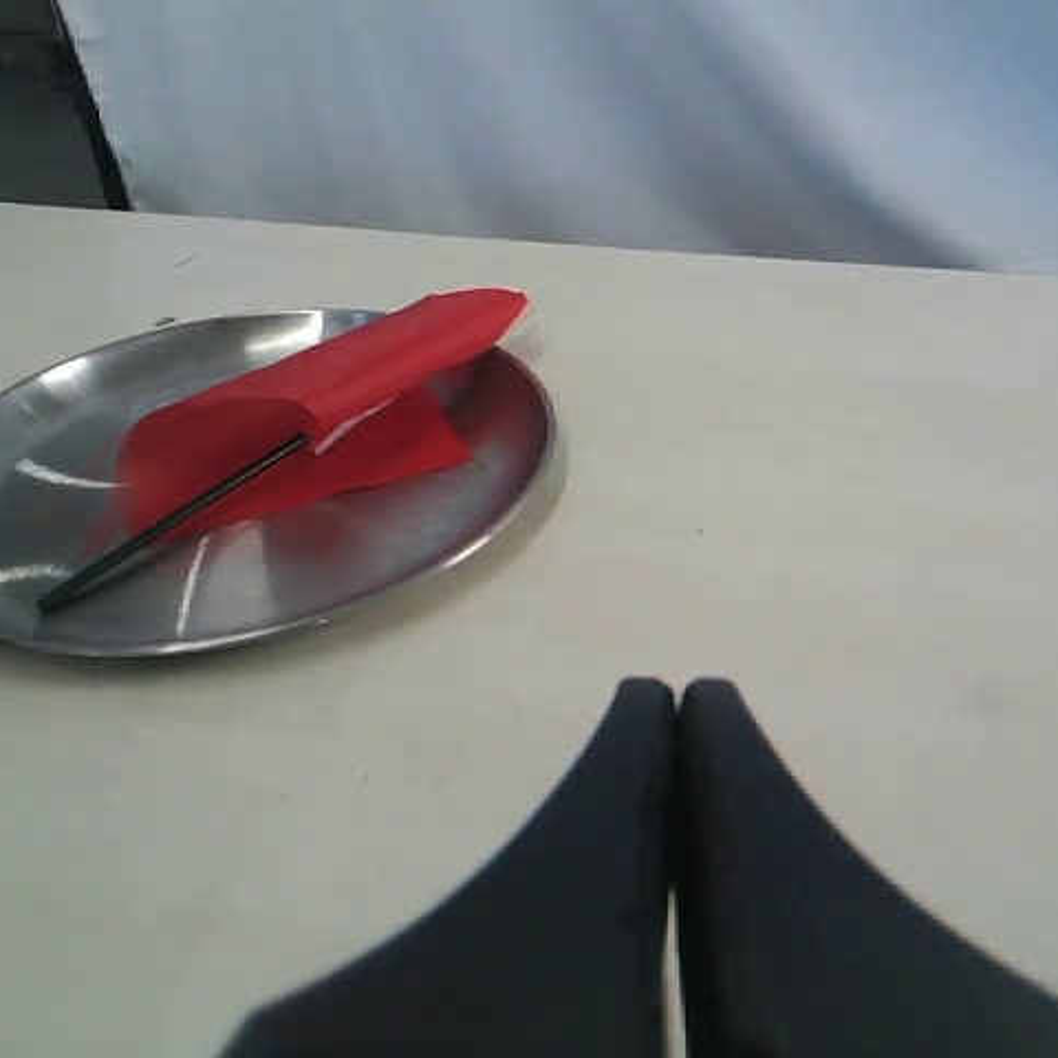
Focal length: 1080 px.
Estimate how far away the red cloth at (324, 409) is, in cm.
49.3
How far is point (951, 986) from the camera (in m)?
0.062
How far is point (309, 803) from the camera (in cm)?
33.7
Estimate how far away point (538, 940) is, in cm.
6.7
